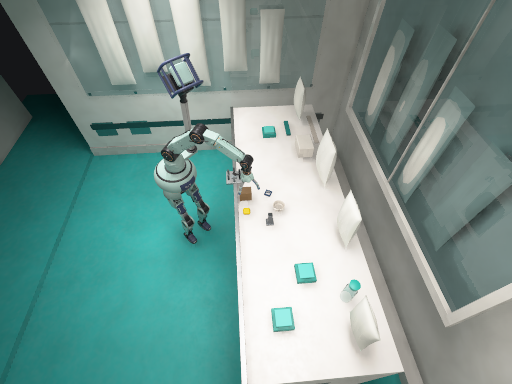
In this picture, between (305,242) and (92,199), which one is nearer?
(305,242)

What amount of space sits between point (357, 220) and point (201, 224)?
175.8 cm

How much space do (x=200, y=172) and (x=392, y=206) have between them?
224.2 cm

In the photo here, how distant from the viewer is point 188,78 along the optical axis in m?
1.719

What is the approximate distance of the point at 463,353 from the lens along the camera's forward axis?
5.415 ft

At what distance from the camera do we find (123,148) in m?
3.581

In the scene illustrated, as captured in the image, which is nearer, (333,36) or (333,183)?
(333,183)

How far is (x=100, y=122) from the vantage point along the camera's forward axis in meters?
3.271

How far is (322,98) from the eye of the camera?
325.9cm

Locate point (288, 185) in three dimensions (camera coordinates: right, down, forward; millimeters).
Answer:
(260, -52, 2229)

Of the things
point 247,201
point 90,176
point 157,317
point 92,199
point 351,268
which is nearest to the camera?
point 351,268

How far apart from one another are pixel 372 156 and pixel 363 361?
1482 mm

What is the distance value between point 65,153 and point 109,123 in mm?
910

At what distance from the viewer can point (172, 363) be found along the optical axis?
2.210 m

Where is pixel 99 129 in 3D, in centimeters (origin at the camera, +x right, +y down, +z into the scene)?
(-187.3, -74.8, 334.1)

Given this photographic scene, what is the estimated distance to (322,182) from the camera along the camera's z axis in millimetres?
2250

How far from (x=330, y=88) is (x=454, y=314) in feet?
8.176

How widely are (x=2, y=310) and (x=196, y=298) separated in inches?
66.57

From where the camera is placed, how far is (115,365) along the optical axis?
2199 mm

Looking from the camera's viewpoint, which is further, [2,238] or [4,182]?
[4,182]

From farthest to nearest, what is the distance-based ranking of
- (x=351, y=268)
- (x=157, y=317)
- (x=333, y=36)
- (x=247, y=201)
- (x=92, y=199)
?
(x=92, y=199), (x=333, y=36), (x=157, y=317), (x=247, y=201), (x=351, y=268)

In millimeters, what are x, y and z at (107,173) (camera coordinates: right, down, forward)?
(-1835, -229, 3449)

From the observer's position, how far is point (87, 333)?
234.0cm
